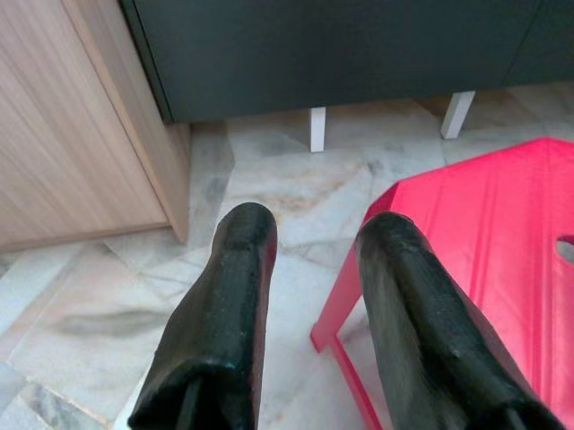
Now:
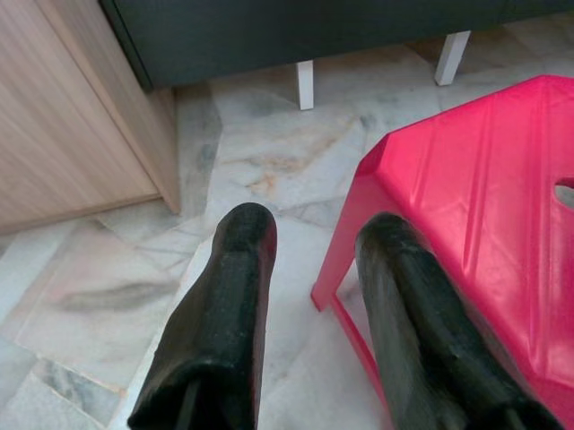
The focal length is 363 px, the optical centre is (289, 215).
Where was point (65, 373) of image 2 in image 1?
[54, 399]
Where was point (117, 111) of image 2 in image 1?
[139, 141]
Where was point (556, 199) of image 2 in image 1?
[558, 254]
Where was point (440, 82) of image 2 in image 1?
[446, 136]
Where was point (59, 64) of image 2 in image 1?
[92, 95]
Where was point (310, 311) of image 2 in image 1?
[309, 352]
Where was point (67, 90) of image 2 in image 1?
[96, 118]
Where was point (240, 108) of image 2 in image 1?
[253, 147]
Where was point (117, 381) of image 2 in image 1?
[105, 411]
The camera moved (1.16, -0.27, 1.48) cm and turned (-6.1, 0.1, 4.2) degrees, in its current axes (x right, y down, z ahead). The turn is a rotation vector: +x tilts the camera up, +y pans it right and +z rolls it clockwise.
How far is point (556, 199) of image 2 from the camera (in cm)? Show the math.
Same point in image 1: (558, 254)
Lens distortion: small
Corrected for the turn = (558, 254) rotated by (6.1, -0.1, -4.2) degrees = (557, 196)
Shift in y = 196 − 199 = -3 px, too small to triangulate
Depth by eye ≈ 29.3 cm
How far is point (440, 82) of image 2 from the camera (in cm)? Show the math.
Same point in image 1: (446, 136)
Lens distortion: small
Corrected for the turn = (446, 136) rotated by (6.1, -0.1, -4.2) degrees = (442, 83)
Shift in x = 442 − 440 = 2 px, too small to triangulate
Depth by eye ≈ 100.0 cm
